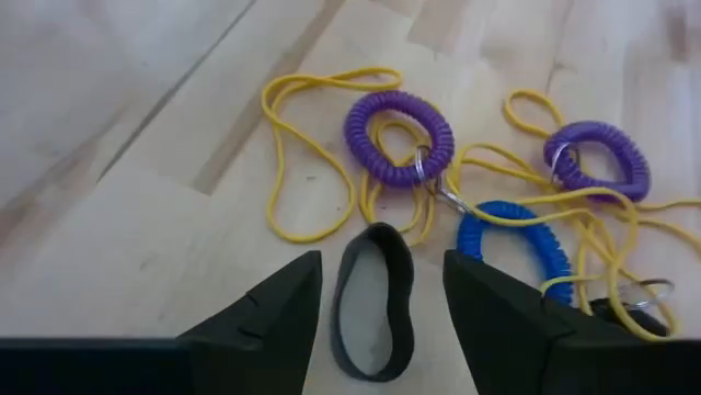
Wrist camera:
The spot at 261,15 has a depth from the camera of 201 millimeters.
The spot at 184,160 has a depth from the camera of 156 millimeters.
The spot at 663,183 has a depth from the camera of 189 millimeters.
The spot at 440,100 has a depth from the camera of 192 millimeters.
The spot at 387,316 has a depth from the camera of 139 millimeters.
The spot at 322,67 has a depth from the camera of 191 millimeters.
